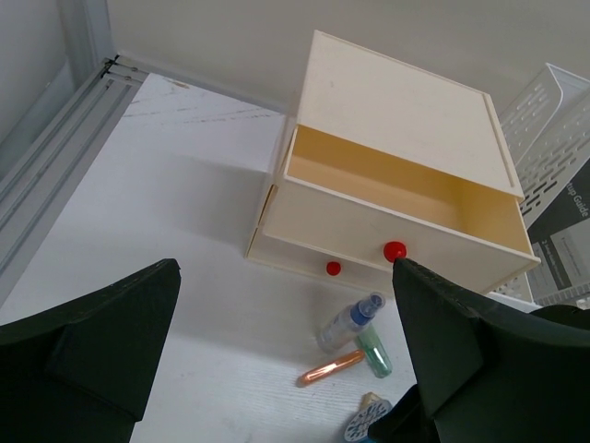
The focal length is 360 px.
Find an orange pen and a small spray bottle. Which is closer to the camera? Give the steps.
Orange pen: at (355, 357), depth: about 43.2 cm
Small spray bottle: at (353, 318), depth: about 38.0 cm
Comparison: 38.0 < 43.2
Closer to the camera: small spray bottle
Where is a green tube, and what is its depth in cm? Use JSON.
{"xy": [367, 341], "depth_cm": 46.4}
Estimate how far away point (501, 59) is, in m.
0.588
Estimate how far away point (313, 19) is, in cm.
57.3
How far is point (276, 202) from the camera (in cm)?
28.1
